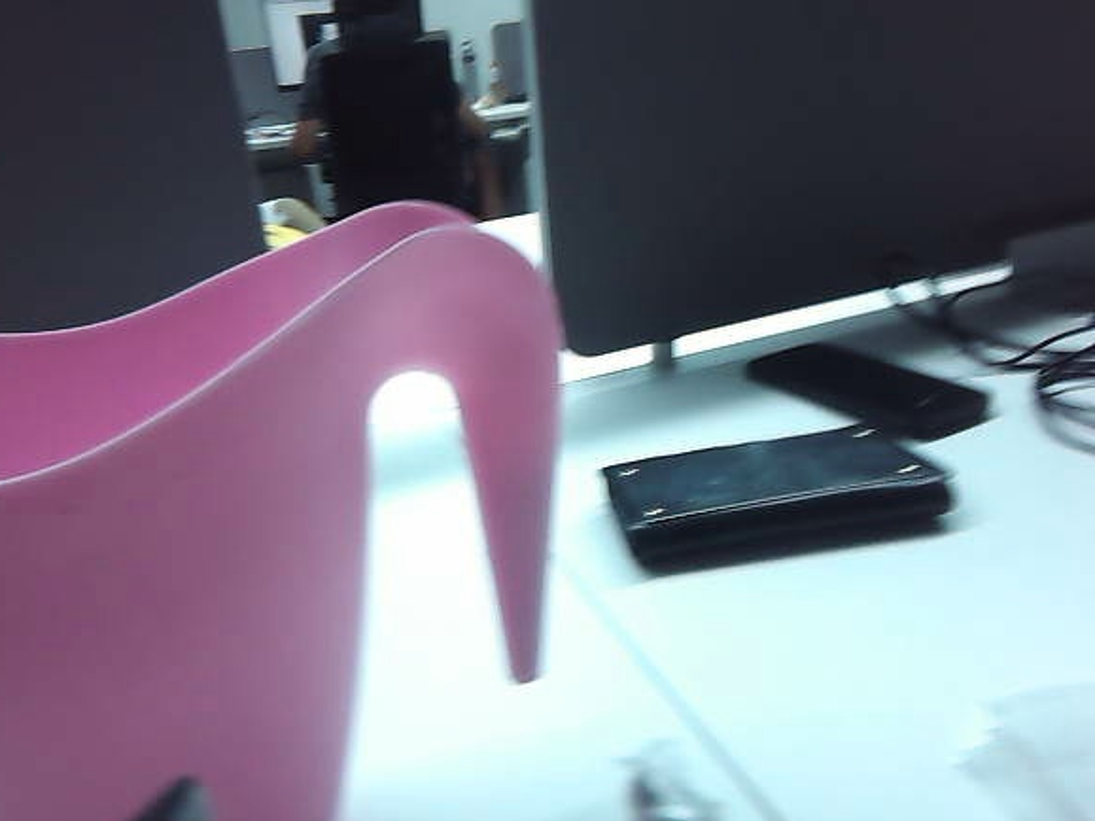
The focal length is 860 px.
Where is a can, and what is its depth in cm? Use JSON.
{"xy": [114, 570], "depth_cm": 18.3}
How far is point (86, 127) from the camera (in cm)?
50.5
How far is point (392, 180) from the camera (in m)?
3.234
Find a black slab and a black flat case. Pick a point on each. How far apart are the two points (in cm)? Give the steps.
Black slab: at (869, 388), depth: about 59.6 cm
Black flat case: at (774, 492), depth: about 45.2 cm
Offset across the image: about 12.8 cm
Depth offset = 59.6 - 45.2 = 14.4 cm
Straight-line distance = sqrt(offset across the image^2 + depth offset^2) = sqrt(12.8^2 + 14.4^2) = 19.3 cm
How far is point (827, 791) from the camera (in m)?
0.307
